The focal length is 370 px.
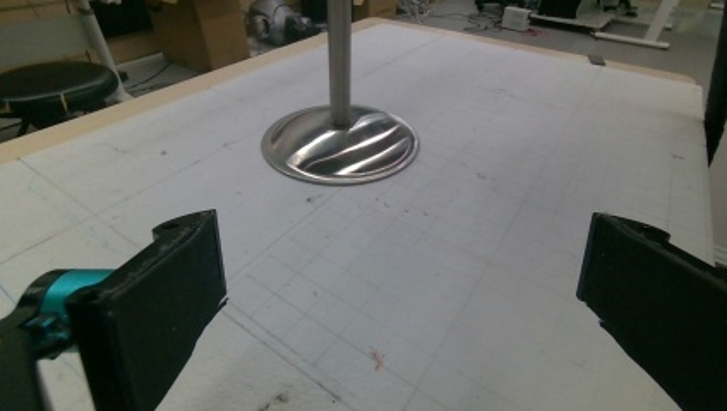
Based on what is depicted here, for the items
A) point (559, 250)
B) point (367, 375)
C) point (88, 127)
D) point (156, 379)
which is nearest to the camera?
point (156, 379)

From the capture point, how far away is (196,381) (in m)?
0.17

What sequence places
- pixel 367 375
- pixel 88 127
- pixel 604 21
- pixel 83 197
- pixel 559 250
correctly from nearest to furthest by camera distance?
pixel 367 375 → pixel 559 250 → pixel 83 197 → pixel 88 127 → pixel 604 21

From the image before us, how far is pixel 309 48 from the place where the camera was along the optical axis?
1.894ft

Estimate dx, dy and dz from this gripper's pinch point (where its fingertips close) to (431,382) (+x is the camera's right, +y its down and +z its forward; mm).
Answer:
(22, 79, 64)

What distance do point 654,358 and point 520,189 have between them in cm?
25.8

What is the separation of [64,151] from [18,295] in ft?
0.56

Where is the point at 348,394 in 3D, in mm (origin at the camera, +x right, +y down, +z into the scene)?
(-6, 88, 171)

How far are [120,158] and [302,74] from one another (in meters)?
0.25

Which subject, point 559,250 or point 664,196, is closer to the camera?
point 559,250

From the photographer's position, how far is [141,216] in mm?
264

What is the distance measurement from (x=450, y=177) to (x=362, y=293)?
0.14m

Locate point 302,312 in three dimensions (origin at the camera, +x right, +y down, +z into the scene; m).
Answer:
(-0.033, 0.060, 0.206)

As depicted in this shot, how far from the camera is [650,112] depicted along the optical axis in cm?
42.5

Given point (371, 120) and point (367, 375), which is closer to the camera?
point (367, 375)

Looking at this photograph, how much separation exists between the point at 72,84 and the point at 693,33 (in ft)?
13.66

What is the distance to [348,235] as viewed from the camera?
0.838 feet

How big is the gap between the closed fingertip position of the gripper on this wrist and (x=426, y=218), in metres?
0.16

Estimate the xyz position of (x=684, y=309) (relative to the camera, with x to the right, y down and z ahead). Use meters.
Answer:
(0.049, 0.016, 0.056)

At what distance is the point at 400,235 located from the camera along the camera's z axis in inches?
10.10

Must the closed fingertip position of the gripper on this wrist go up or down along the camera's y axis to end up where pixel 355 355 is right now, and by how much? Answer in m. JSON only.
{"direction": "down", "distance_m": 0.070}

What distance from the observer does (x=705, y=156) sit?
1.150 ft

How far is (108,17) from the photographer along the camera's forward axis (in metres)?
1.95

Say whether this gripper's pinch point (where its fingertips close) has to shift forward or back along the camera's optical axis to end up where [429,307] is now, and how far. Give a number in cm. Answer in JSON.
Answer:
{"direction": "forward", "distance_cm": 9.8}

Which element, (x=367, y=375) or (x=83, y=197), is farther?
(x=83, y=197)

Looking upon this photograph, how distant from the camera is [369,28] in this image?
26.46 inches

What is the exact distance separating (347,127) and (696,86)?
1.604 ft
